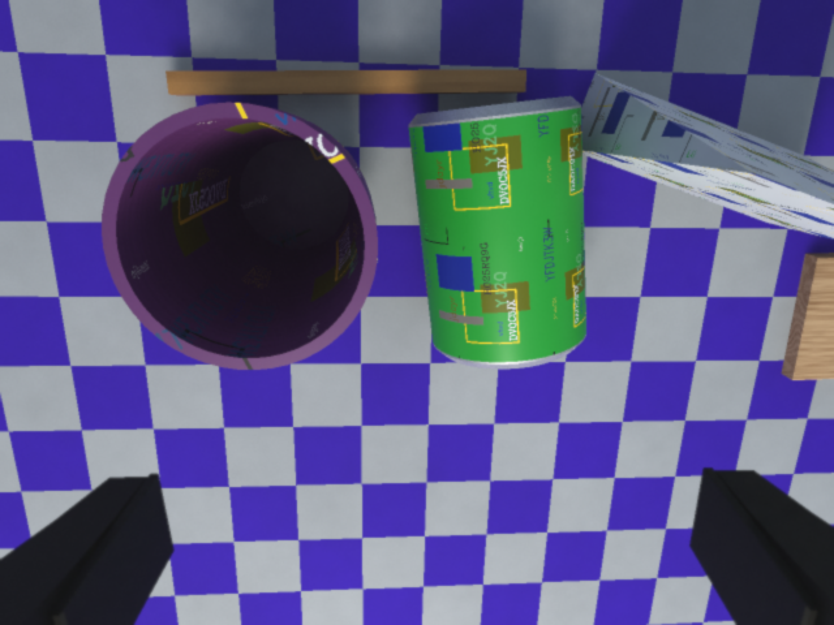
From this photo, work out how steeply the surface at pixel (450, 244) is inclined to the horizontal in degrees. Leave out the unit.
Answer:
46
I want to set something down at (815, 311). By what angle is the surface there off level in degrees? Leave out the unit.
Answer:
1
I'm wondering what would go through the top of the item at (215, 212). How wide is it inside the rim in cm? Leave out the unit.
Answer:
7
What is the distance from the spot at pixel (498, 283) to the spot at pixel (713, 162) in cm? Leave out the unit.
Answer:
9
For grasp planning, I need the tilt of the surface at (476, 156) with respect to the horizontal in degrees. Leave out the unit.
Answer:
22
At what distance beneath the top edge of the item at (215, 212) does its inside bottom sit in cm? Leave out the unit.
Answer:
13
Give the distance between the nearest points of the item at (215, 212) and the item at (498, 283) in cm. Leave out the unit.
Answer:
2
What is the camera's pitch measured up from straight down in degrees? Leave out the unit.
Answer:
18
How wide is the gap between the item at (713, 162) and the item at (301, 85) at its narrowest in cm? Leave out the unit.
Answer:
3
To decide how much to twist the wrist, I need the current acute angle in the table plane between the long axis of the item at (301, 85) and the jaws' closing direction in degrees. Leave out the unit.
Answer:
1
